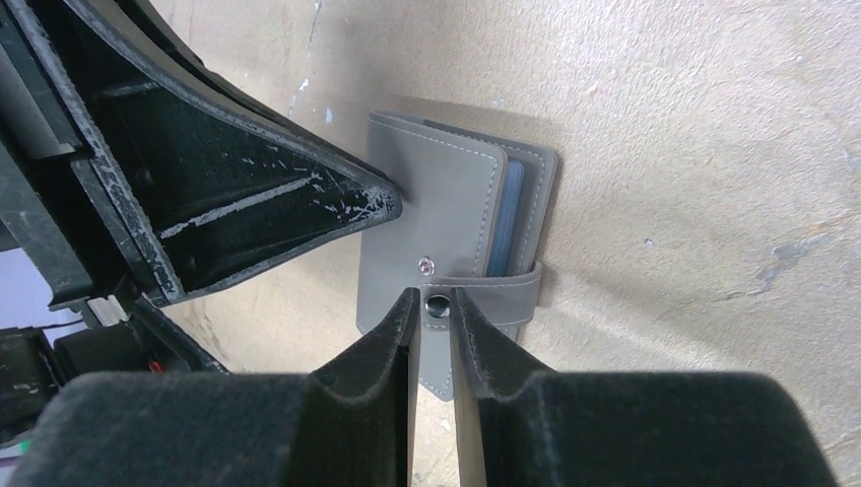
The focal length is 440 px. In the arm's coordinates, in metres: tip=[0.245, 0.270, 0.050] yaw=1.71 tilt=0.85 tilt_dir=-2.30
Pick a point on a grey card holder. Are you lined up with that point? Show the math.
Grey card holder: pixel (470, 178)
Spot straight below the gripper: (444, 290)
Gap right in the image ≈ 0.003 m
Gap up in the image ≈ 0.038 m
Image right, in the arm's axes = (cos(yaw), sin(yaw)) = (cos(1.71), sin(1.71)) = (-0.139, 0.990)
Image up, in the arm's axes = (-sin(yaw), cos(yaw)) = (-0.990, -0.139)
Move = gap right * image right + gap up * image up = 0.003 * (-0.139, 0.990) + 0.038 * (-0.990, -0.139) = (-0.038, -0.002) m
Target = tip + move = (0.245, 0.270) + (-0.038, -0.002) = (0.207, 0.268) m
Length of the move = sqrt((-0.038)^2 + (-0.002)^2) = 0.038 m
Lined up (within 0.02 m)? 0.038 >= 0.02, so no
